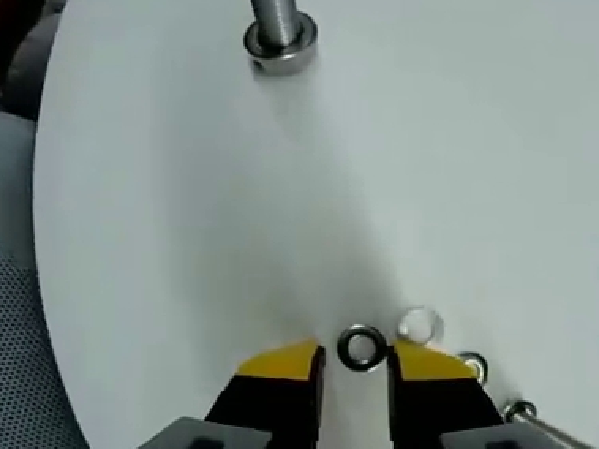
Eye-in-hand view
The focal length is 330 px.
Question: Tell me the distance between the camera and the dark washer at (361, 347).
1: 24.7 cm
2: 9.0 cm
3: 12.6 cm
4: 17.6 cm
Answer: 3

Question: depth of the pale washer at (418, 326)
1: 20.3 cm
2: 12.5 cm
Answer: 2

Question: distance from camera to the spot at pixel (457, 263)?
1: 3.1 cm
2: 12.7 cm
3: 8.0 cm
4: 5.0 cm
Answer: 2

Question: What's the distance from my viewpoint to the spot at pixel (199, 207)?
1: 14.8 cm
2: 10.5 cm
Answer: 1

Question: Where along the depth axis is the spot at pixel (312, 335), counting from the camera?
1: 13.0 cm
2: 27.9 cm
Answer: 1

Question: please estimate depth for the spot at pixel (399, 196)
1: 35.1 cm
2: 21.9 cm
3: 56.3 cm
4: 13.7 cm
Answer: 4

